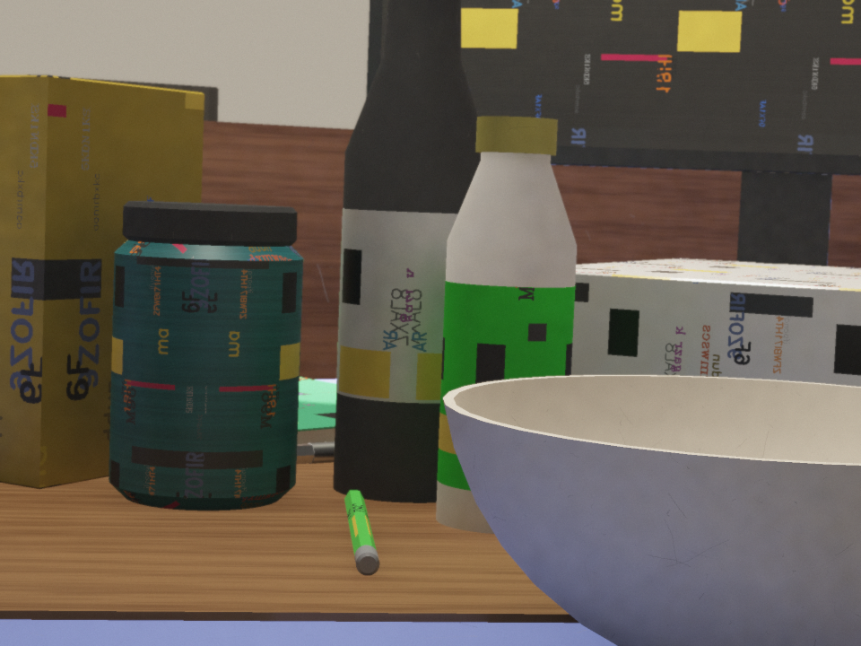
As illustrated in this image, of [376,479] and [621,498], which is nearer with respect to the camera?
[621,498]

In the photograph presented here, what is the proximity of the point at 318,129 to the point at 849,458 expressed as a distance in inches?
30.66

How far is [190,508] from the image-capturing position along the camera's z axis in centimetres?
62.0

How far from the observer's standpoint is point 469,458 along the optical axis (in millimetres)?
434

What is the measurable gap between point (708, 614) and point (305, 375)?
0.883 metres

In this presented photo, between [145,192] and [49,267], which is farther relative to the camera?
[145,192]

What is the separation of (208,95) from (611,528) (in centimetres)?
317.4

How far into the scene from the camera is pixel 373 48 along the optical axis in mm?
1073

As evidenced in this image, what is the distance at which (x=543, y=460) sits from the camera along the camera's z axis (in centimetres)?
40.2

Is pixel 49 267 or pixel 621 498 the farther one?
pixel 49 267

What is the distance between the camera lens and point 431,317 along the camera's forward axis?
649mm

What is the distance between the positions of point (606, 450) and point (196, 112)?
1.240 feet

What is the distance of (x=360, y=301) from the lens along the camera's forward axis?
0.655m

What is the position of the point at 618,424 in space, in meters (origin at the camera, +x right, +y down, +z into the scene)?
(0.061, 0.033, 0.537)

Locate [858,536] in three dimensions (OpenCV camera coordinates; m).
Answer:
(0.098, 0.049, 0.377)

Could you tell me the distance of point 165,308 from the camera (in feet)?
2.004

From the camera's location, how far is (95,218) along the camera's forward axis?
2.185 feet
